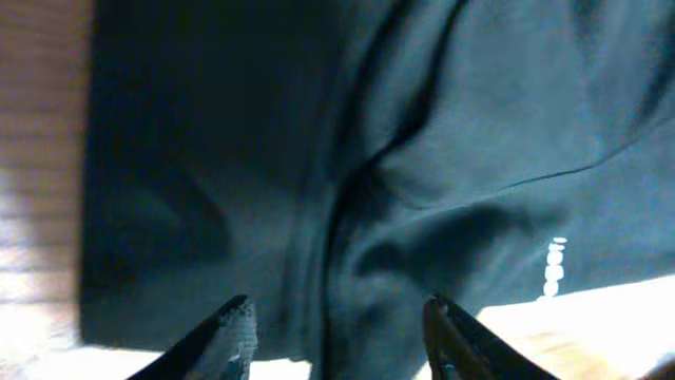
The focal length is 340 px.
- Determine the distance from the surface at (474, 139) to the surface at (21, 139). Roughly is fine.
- Straight line: 15 centimeters.
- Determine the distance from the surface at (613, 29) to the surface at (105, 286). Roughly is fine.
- Straight line: 25 centimeters.
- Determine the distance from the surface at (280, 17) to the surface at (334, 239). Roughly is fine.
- Straight line: 8 centimeters.
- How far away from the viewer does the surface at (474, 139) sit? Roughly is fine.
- Around 15 centimeters.
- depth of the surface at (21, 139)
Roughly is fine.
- Approximately 8 centimeters.
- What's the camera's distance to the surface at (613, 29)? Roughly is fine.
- Looks like 17 centimeters.
